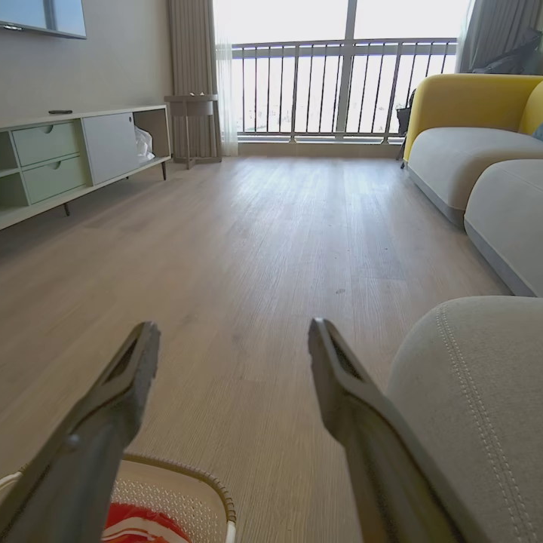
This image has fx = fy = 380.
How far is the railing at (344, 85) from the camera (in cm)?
307.2
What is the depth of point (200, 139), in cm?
320.9
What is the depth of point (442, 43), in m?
2.888
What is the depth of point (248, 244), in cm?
153.2
